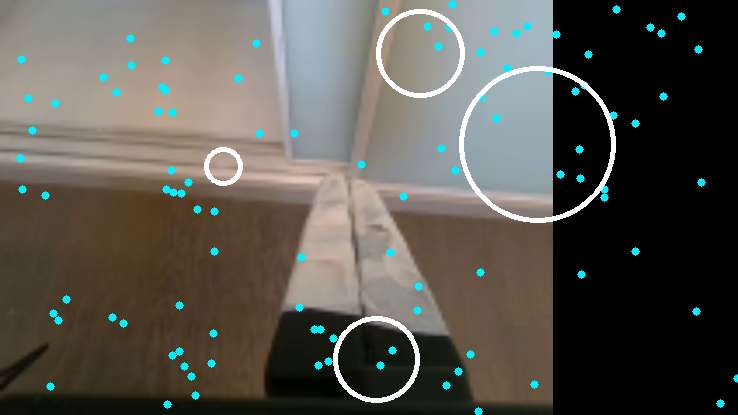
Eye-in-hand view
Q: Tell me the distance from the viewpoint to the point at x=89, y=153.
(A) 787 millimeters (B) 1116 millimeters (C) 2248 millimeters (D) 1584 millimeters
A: A
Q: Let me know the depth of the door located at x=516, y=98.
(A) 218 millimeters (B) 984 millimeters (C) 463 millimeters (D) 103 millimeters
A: C
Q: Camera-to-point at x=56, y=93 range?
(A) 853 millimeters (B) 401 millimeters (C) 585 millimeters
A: A
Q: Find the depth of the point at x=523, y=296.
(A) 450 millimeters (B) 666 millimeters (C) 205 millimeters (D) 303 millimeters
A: B
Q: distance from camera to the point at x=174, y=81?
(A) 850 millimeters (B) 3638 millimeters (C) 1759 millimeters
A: A
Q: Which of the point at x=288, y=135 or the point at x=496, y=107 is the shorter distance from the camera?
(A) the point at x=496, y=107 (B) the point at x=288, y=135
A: A
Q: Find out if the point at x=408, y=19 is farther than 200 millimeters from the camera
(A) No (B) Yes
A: B
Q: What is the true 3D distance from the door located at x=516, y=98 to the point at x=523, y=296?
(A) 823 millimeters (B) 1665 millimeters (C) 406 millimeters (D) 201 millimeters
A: C
